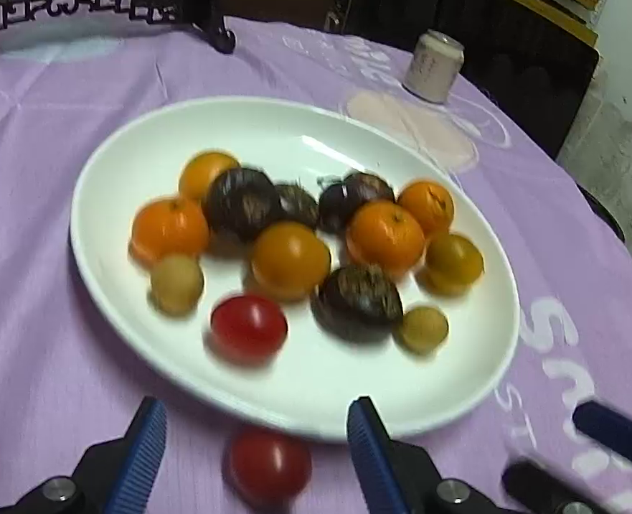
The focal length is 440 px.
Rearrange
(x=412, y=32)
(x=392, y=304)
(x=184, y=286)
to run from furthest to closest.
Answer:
(x=412, y=32)
(x=392, y=304)
(x=184, y=286)

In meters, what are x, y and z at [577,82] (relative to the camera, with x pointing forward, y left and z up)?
(1.321, -0.971, 0.644)

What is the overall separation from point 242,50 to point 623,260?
0.51m

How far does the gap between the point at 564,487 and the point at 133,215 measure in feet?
0.76

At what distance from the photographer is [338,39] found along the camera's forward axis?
25.27 inches

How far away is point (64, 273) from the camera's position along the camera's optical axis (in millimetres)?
186

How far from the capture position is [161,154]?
257 millimetres

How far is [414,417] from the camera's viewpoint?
0.17 metres

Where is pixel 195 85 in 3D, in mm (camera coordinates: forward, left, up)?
(387, 110, 165)

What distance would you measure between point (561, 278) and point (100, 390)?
352 millimetres

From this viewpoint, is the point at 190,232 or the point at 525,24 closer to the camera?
the point at 190,232

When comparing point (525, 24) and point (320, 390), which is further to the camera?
point (525, 24)

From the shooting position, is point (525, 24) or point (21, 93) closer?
point (21, 93)

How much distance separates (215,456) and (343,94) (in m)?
0.41

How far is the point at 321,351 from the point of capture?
0.21 meters

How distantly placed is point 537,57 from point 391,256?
1401 mm

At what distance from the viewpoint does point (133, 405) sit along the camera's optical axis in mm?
161

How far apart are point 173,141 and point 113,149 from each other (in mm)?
49

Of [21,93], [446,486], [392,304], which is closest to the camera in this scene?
[446,486]

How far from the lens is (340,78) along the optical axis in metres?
0.51

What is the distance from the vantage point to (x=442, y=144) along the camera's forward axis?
1.462ft

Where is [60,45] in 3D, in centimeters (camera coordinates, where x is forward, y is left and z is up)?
(40.4, 28.2, 25.3)

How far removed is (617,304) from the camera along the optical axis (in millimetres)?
346
